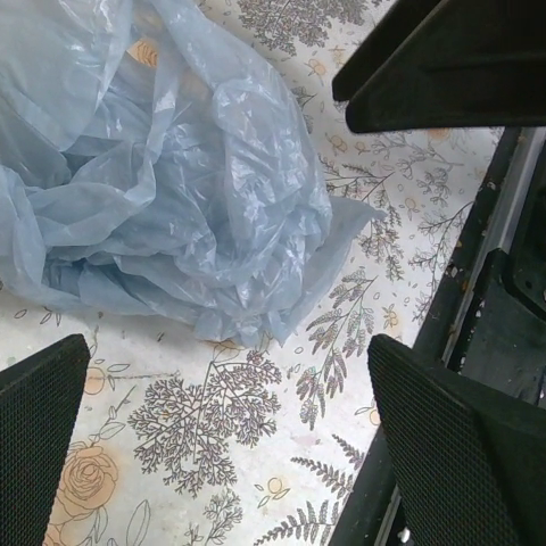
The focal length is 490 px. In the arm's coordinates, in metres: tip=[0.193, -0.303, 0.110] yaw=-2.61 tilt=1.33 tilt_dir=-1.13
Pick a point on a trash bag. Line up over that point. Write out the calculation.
Trash bag: at (151, 205)
Spot straight below the gripper: (154, 400)
Offset right in the picture ~ -0.023 m
Offset up in the picture ~ 0.057 m
Picture right, in the arm's axes = (cos(yaw), sin(yaw)) = (cos(-2.61), sin(-2.61)) = (-0.862, -0.507)
Picture up, in the arm's axes = (-sin(yaw), cos(yaw)) = (0.507, -0.862)
Move = offset right * picture right + offset up * picture up = -0.023 * (-0.862, -0.507) + 0.057 * (0.507, -0.862) = (0.049, -0.037) m
Goal = tip + move = (0.193, -0.303) + (0.049, -0.037) = (0.242, -0.340) m
Distance to move = sqrt(0.049**2 + (-0.037)**2) = 0.061 m
Lined up to begin with (within 0.02 m)? 0.061 >= 0.02, so no
